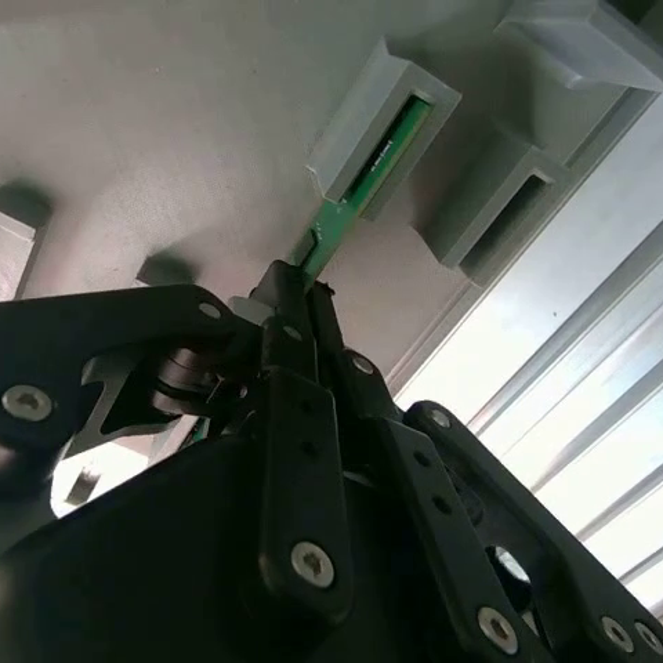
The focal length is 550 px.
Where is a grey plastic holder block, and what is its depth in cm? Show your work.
Position in the image: (391, 79)
Endpoints: (330, 199), (421, 68)
Apparent size = √((421 - 330)² + (199 - 68)²) = 160 px
Actual size ≈ 3.5 cm
Distance from the camera = focal length × actual size / apparent size = 550 × 3.5 / 160 = 12.0 cm
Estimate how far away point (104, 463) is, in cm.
22.3
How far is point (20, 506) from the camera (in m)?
0.073
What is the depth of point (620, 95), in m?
0.146
